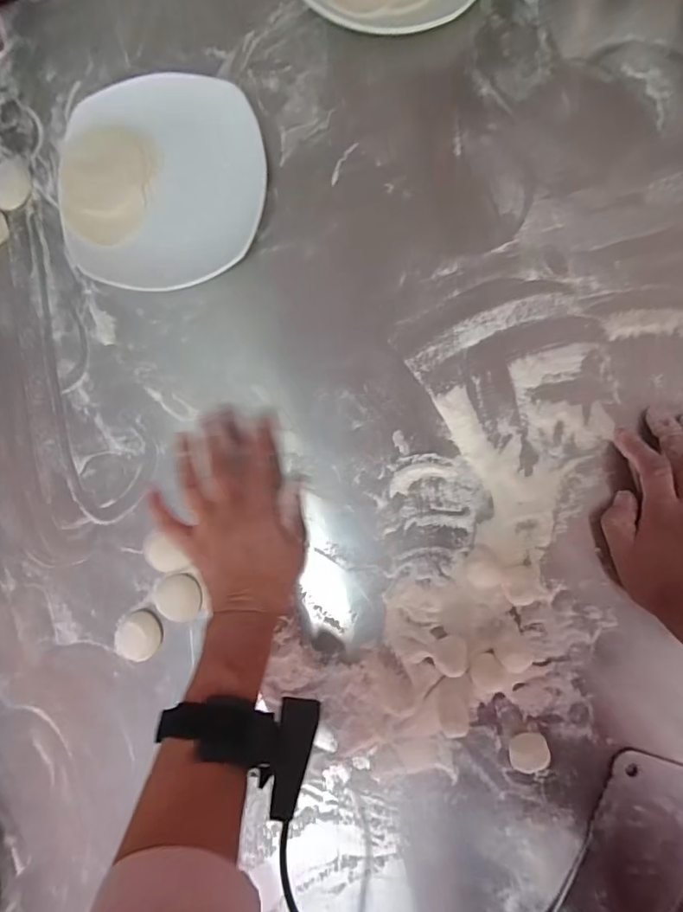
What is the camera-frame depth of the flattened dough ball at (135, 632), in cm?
42.3
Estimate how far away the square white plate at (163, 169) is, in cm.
42.5
